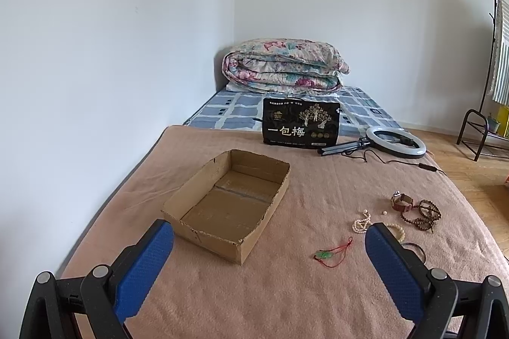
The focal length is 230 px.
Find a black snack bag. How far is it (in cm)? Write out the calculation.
Location: (290, 122)
Opposite edges: (262, 120), (338, 126)
Size in pixels = √((338 − 262)² + (126 − 120)²) = 76 px
Real size ≈ 23.6 cm
Depth = focal length × real size / size in pixels = 230 × 23.6 / 76 = 71.4 cm
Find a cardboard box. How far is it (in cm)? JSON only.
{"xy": [223, 209], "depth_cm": 47.3}
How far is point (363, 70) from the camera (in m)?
1.70
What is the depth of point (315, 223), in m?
0.45
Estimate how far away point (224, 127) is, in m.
0.88
